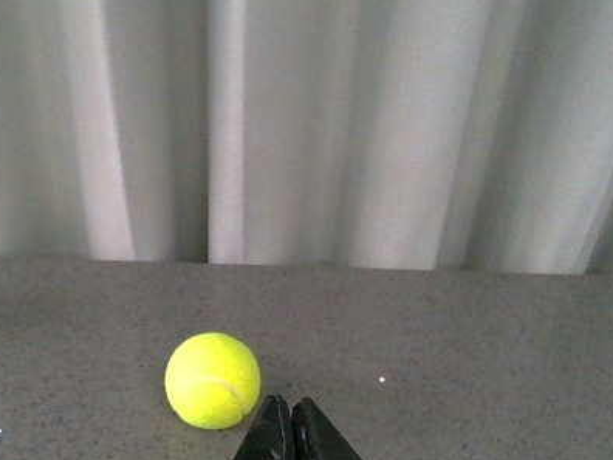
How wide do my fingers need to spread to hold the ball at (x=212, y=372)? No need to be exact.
7 cm
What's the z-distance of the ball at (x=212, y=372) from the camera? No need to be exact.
42 cm
